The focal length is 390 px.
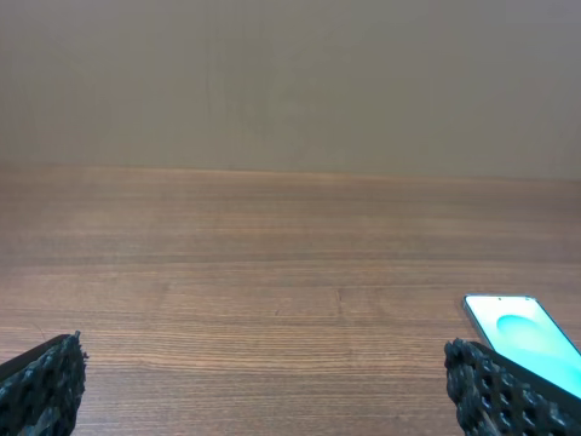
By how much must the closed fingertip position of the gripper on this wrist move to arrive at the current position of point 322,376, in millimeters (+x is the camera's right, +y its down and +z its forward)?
(29, 86, 205)

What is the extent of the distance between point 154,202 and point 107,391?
0.960 ft

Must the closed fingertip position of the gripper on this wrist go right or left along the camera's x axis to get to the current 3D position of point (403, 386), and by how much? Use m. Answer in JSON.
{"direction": "right", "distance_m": 0.089}

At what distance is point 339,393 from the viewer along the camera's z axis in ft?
0.945

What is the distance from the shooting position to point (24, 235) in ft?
1.446

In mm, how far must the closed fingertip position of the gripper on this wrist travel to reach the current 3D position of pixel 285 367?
224

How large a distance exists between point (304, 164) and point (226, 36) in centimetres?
21.9

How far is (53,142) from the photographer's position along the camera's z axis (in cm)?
60.0

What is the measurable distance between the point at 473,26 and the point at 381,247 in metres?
0.342

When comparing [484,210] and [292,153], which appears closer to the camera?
[484,210]

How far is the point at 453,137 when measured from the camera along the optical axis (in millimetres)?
623

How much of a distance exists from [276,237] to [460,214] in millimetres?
261

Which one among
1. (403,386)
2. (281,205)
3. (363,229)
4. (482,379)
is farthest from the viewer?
(281,205)

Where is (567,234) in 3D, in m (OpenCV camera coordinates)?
(0.353, 0.021, 0.512)

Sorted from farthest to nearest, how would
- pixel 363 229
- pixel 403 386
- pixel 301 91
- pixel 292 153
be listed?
pixel 292 153, pixel 301 91, pixel 363 229, pixel 403 386

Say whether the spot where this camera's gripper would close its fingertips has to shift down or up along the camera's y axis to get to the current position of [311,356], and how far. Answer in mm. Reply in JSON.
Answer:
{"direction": "down", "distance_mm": 77}

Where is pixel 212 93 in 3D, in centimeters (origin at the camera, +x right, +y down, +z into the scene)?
(-11.6, -18.3, 57.5)

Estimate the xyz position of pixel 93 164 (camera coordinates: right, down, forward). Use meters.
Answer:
(-0.318, -0.087, 0.621)

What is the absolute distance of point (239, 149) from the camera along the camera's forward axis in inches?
24.35

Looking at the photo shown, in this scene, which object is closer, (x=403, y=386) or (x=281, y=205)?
(x=403, y=386)

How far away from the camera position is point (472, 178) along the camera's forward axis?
0.655 m

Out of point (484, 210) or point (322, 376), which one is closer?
point (322, 376)

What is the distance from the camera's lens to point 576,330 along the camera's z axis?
361mm

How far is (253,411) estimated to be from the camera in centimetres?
27.1

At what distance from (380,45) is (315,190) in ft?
0.728

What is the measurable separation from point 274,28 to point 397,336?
425 mm

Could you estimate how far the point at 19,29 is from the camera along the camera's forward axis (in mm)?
521
